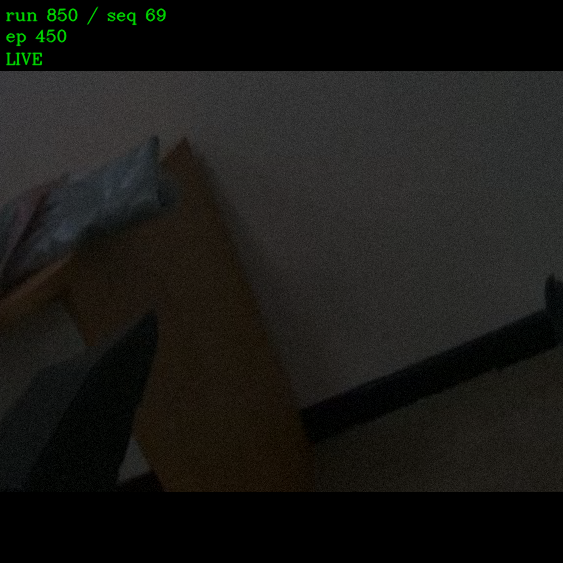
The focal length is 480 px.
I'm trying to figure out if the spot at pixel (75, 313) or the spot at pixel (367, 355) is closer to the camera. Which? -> the spot at pixel (75, 313)
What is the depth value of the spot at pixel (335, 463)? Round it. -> 30 inches
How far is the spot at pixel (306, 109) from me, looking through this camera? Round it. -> 26 inches
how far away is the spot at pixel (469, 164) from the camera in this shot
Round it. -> 25 inches
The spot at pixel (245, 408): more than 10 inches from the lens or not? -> yes
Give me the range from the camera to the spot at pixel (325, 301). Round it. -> 29 inches
